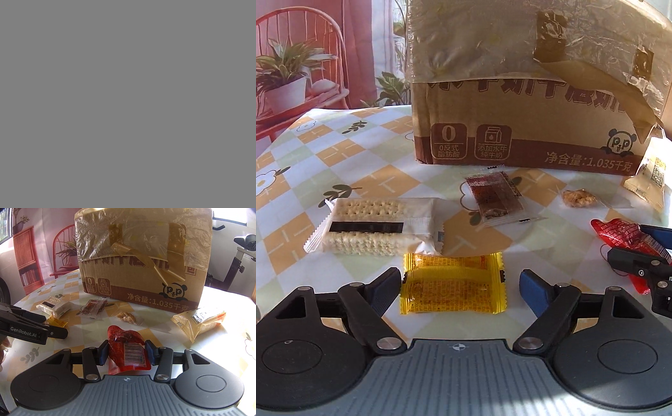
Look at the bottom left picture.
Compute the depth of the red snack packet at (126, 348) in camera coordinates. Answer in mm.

121 millimeters

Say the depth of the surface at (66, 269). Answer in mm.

775 millimeters

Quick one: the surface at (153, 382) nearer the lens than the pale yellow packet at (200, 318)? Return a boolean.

True

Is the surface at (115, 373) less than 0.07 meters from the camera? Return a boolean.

False

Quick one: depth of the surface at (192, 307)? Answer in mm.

200 millimeters

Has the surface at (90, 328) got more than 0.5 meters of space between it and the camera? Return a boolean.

False

